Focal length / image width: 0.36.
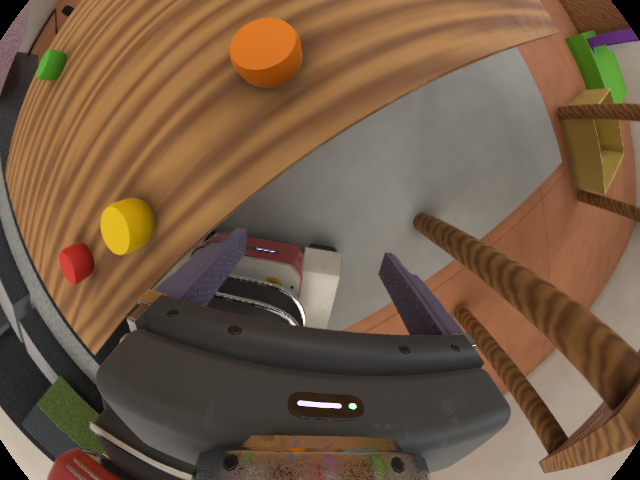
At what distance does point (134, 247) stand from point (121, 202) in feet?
0.190

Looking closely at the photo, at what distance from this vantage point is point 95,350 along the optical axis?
35.1 centimetres

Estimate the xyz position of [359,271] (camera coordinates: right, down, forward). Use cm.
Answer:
(13.3, 10.6, 75.0)

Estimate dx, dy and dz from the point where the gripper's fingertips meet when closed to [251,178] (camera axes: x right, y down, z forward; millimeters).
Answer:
(-70, -79, 27)

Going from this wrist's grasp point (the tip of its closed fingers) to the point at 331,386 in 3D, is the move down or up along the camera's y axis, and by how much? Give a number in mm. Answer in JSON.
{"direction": "down", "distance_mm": 27}

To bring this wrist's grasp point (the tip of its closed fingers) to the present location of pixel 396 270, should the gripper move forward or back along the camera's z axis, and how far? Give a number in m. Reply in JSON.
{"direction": "back", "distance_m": 0.035}

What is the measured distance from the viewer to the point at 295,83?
0.663ft

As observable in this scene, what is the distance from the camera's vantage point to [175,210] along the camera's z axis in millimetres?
243

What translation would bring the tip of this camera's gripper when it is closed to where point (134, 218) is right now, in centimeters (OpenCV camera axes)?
(-21.4, -3.7, -0.4)

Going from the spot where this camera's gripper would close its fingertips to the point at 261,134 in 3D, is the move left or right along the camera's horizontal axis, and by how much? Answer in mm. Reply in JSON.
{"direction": "left", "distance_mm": 58}

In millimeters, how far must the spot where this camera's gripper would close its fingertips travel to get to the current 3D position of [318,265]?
402

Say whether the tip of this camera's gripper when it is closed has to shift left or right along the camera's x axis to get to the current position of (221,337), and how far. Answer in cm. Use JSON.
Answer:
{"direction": "left", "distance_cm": 2.6}

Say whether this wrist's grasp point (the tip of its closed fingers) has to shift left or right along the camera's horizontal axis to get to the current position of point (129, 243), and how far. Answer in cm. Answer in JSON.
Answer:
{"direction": "left", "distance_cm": 21.9}

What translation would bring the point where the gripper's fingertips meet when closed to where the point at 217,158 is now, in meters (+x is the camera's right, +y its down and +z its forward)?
(-0.110, -0.103, 0.018)

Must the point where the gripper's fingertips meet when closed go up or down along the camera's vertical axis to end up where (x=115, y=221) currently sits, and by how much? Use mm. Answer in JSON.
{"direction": "up", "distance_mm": 34}

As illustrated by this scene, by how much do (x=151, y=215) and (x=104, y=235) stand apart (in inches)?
2.90

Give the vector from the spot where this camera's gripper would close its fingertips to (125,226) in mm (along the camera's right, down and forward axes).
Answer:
(-219, -28, -14)

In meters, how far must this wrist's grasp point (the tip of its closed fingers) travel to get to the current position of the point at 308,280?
0.410

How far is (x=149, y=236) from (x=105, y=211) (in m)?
0.071

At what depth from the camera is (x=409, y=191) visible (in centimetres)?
66.6
